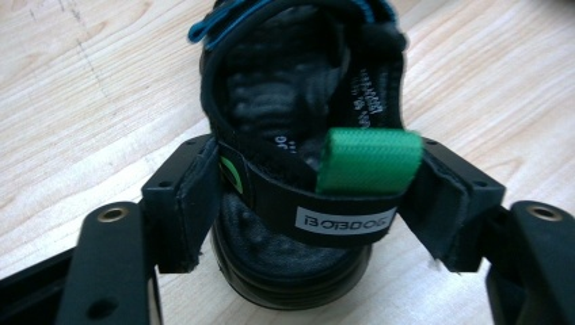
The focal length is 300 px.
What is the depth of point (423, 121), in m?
0.165
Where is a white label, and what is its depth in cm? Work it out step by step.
Position in the image: (318, 222)
Edges: (296, 221), (389, 222)
Size in pixels = sqrt((389 - 296)^2 + (222 - 221)^2) = 93 px
Real size ≈ 2.6 cm
Depth = focal length * real size / size in pixels = 300 * 2.6 / 93 = 8.4 cm
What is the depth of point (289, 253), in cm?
11.6
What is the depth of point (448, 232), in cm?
7.7
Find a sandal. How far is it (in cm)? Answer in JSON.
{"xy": [303, 62], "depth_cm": 11.2}
